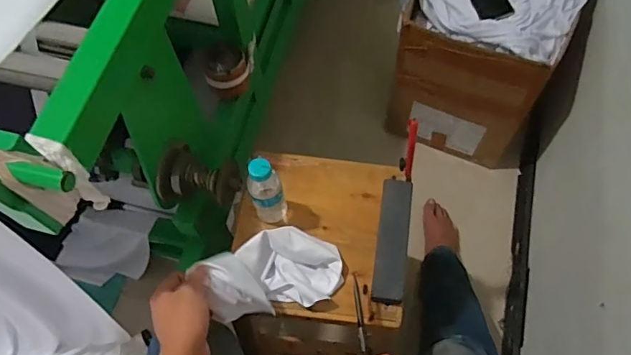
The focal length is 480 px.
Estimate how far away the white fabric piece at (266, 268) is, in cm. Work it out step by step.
Edge pixels: (210, 306), (339, 252)
Real size ~ 20.5 cm
Apparent size = sqrt((339 - 210)**2 + (306 - 252)**2) = 140 px
Distance from the camera = focal length * real size / apparent size = 480 * 20.5 / 140 = 70.3 cm
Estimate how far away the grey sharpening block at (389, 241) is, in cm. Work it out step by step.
Edge pixels: (400, 179), (386, 304)
Real size ~ 19.9 cm
Apparent size = sqrt((400 - 386)**2 + (304 - 179)**2) = 126 px
Distance from the camera = focal length * real size / apparent size = 480 * 19.9 / 126 = 75.8 cm
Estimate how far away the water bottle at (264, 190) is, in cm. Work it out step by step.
Edge pixels: (253, 158), (279, 223)
Real size ~ 10.7 cm
Apparent size = sqrt((279 - 253)**2 + (223 - 158)**2) = 70 px
Distance from the camera = focal length * real size / apparent size = 480 * 10.7 / 70 = 73.4 cm
